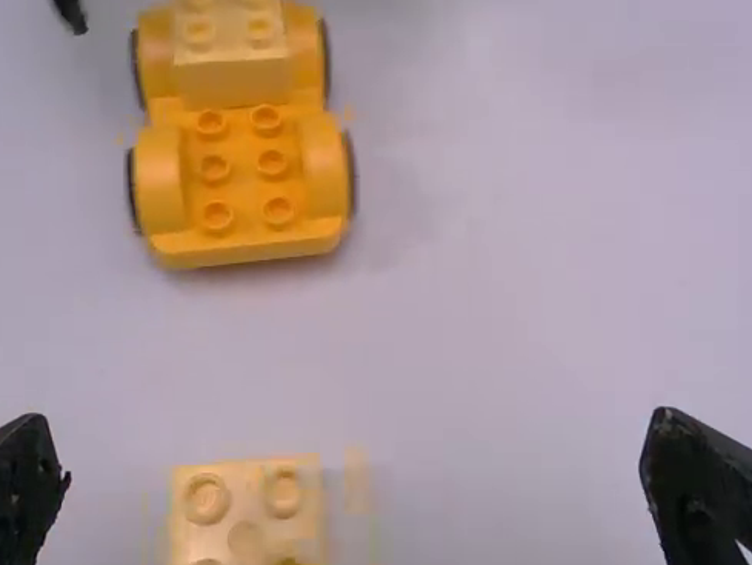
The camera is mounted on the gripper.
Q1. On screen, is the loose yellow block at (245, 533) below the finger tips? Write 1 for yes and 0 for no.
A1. 1

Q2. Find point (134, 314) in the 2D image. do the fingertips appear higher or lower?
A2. lower

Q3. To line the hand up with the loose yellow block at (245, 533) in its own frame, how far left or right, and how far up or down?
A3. left: 2.1 cm / down: 3.6 cm

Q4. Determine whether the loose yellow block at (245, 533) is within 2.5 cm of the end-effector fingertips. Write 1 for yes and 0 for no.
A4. 0

